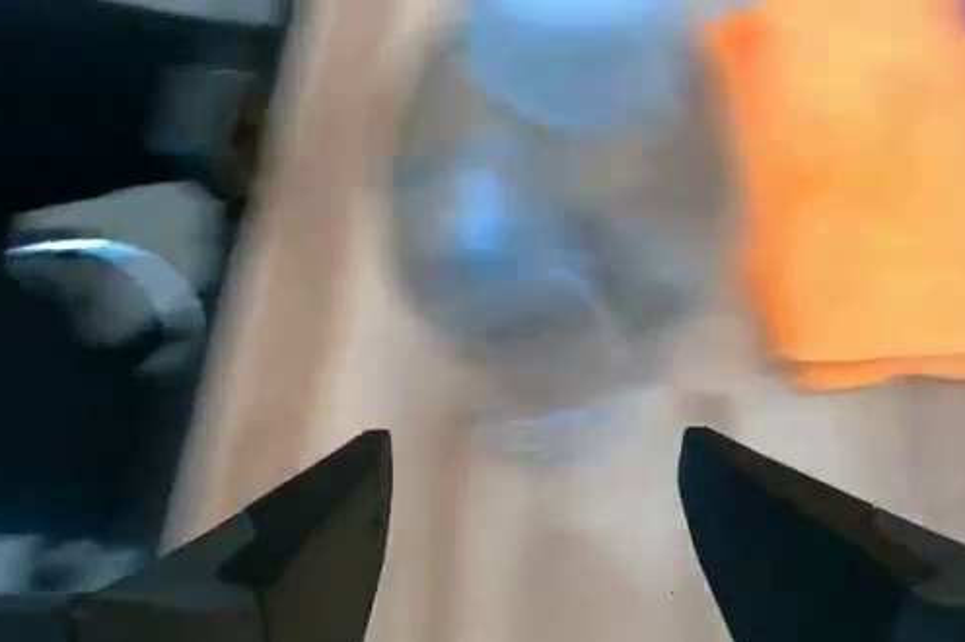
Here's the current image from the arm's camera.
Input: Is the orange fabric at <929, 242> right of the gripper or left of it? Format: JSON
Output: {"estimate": "right"}
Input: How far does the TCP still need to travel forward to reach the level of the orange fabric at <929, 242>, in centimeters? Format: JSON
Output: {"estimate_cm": 18.2}
